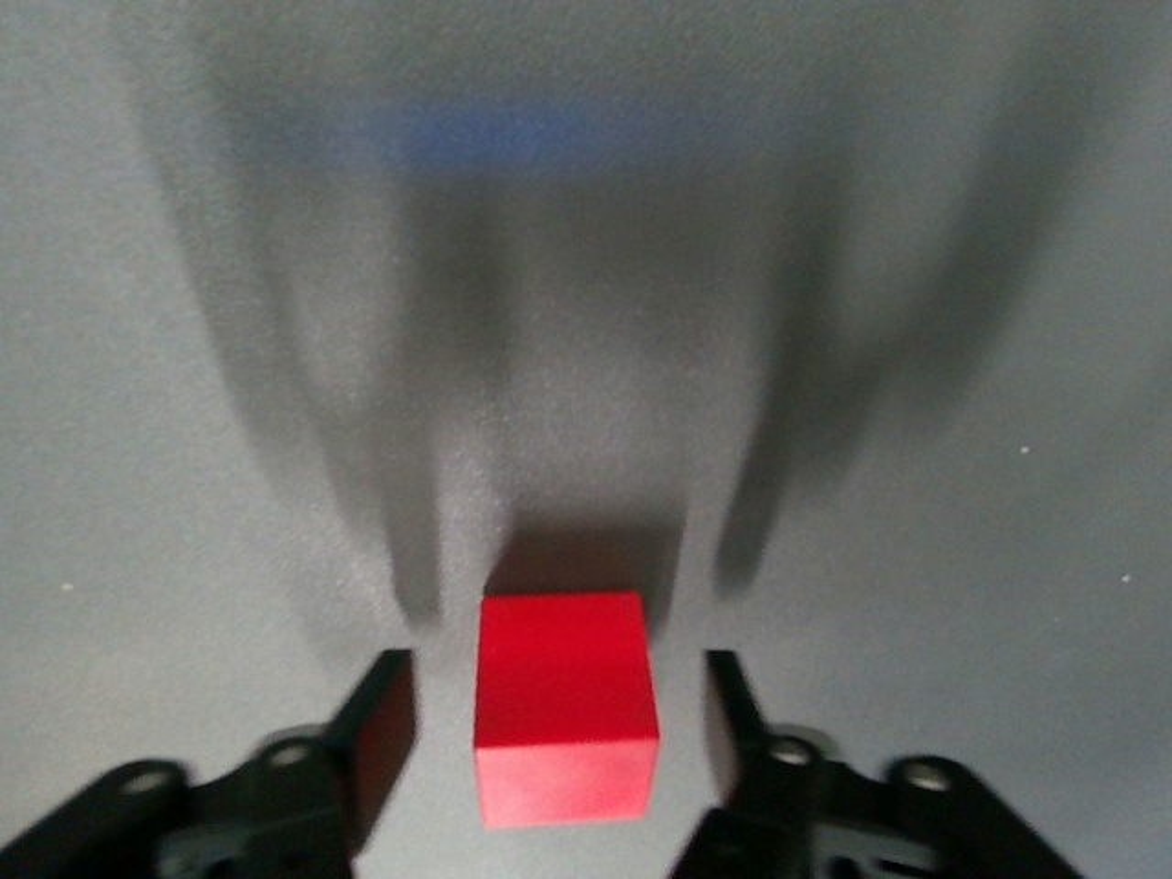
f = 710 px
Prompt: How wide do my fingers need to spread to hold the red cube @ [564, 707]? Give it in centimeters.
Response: 3.3 cm

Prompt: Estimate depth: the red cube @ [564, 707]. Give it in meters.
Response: 0.132 m

